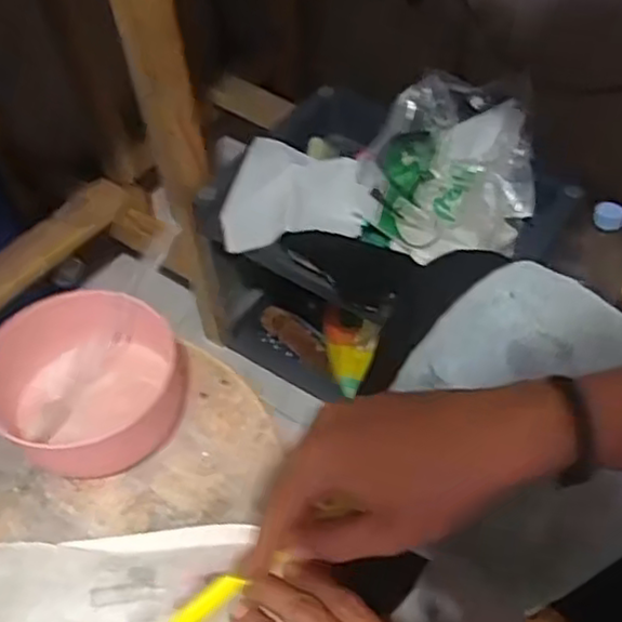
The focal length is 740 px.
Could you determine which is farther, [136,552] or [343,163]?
[343,163]

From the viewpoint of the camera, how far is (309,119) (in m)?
1.035

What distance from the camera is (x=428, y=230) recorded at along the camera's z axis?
0.825 metres

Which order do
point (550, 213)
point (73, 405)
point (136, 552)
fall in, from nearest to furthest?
point (136, 552) < point (73, 405) < point (550, 213)

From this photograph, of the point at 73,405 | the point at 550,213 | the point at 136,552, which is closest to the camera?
the point at 136,552

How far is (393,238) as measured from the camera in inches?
34.57

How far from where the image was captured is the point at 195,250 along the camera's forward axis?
1.055 m

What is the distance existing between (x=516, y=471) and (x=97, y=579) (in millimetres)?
240

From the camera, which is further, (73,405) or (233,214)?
(233,214)

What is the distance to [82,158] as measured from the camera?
121.3 cm

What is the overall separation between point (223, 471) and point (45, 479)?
10.8 centimetres

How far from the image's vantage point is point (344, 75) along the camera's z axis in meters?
1.546

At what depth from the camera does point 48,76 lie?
1.122 m

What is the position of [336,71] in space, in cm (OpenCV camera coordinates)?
(5.9, -47.7, 154.7)

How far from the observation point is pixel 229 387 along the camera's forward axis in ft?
1.603

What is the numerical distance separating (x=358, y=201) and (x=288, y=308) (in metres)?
0.258

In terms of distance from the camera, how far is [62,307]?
19.46 inches

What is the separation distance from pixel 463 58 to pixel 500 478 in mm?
1128

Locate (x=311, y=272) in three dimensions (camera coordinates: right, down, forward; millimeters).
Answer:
(3, -40, 857)

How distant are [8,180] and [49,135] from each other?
0.339 ft

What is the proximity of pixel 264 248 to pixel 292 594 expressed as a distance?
1.873ft

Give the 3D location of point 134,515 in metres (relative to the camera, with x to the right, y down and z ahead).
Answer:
(-0.103, 0.123, 0.434)
